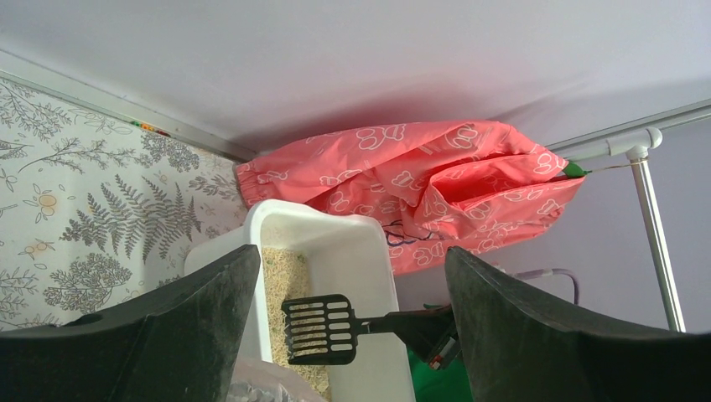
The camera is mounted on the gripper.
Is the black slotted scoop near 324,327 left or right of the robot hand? Left
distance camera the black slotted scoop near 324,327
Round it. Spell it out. Fifty-four centimetres
